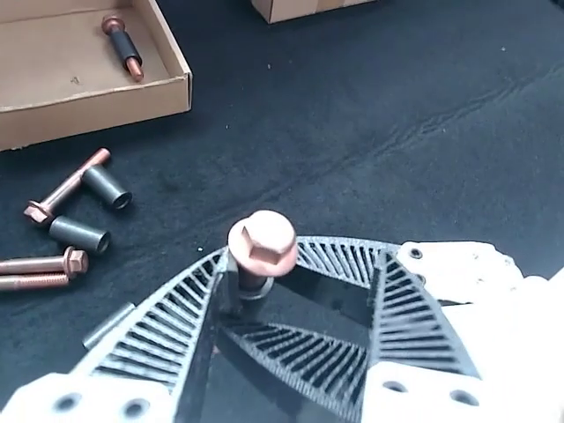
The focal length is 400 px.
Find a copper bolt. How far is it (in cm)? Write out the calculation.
Location: (40, 211)
Edge pixels: (31, 219), (103, 148)
Size in the image = √((103 − 31)² + (219 − 148)²) = 101 px
True size ≈ 6.7 cm
Distance = focal length × true size / size in the image = 400 × 6.7 / 101 = 26.5 cm
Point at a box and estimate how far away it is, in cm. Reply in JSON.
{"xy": [65, 84], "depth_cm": 30.7}
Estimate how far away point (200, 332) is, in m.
0.096
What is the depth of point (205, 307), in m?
0.103
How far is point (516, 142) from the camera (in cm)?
39.2
